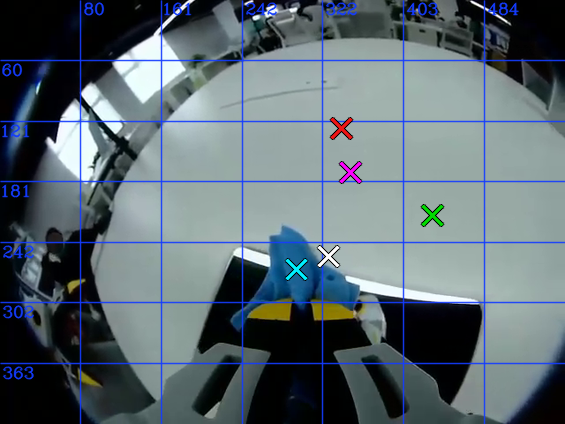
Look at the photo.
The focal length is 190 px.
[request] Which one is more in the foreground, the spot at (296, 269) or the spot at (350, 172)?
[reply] the spot at (296, 269)
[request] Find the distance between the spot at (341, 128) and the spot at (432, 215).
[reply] 14.9 centimeters
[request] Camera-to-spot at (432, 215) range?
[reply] 12.9 centimeters
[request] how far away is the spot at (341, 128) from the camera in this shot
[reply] 20.9 centimeters
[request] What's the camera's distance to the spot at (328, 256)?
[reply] 14.5 centimeters
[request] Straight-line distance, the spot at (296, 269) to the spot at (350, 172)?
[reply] 11.2 centimeters
